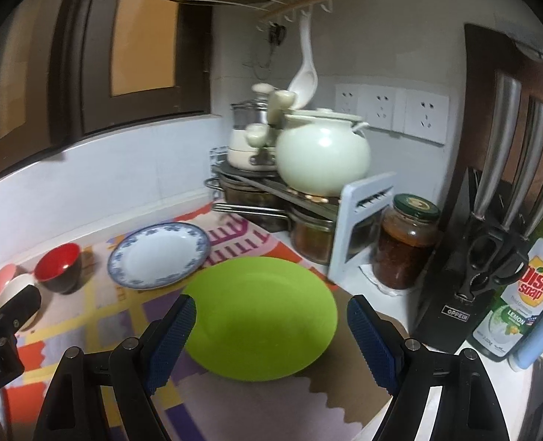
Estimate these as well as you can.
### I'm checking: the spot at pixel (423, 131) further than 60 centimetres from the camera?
No

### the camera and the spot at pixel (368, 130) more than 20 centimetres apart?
Yes

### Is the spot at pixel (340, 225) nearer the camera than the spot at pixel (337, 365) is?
No

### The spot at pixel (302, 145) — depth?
~29.8 centimetres

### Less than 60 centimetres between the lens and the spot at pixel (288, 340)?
Yes

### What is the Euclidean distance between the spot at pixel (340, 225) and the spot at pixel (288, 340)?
~16.2 centimetres

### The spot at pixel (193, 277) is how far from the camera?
~36.1 centimetres

